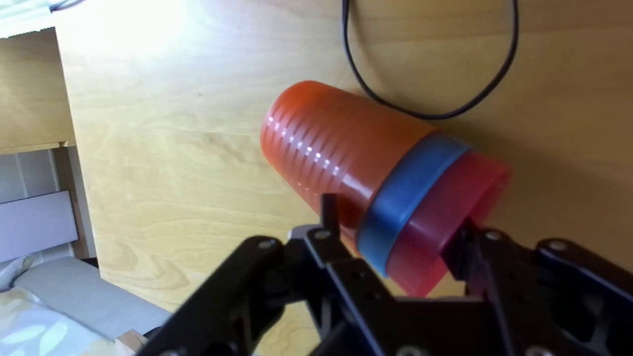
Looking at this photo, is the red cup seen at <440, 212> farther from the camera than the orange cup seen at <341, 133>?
No
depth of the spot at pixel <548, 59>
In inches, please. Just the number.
6.6
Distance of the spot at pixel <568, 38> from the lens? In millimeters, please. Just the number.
161
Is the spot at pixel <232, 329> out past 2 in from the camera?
Yes
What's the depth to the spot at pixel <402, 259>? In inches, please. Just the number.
5.8
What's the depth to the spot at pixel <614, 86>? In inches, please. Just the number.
6.2
